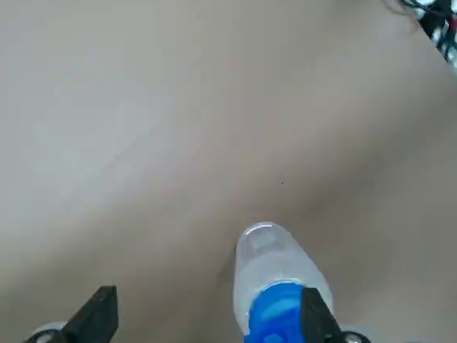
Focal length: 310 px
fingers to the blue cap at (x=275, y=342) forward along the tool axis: 6cm.
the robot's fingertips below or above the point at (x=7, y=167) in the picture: Below.
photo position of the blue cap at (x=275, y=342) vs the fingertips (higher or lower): Lower.
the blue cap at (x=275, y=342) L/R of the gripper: Right.
